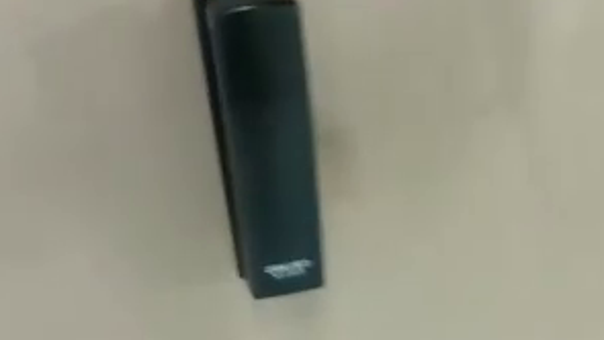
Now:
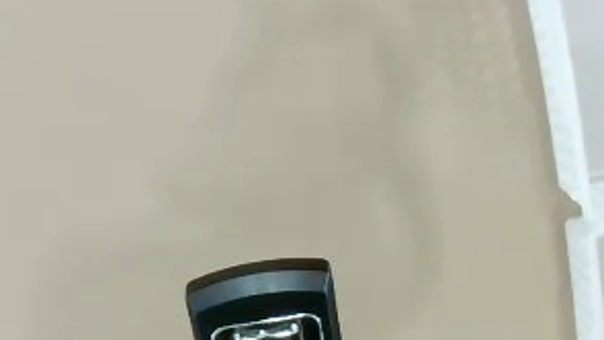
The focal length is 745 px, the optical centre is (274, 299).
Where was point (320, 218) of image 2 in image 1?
[387, 106]
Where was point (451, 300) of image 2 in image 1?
[567, 218]
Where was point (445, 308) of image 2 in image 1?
[559, 231]
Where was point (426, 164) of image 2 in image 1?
[539, 20]
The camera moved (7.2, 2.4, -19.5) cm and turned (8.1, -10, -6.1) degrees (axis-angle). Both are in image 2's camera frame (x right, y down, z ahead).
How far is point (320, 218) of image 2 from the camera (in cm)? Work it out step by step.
Same point in image 1: (387, 106)
Lens distortion: small
Corrected for the turn = (387, 106) rotated by (-8.1, 10, 6.1) degrees = (535, 229)
Shift in x = 535 - 320 = 215 px
Pixels from centre = 535 - 274 = 261 px
Depth = (focal length * move right - pixels from centre * move ahead) / shift = (745 * 7.2 - 261 * (-19.5)) / 215 = (5364 - (-5089.5)) / 215 = 10453.5 / 215 = 48.6 cm
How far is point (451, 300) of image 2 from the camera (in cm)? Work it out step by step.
Same point in image 1: (567, 218)
Lens distortion: too large to triangulate
Estimated depth ≈ 49.2 cm
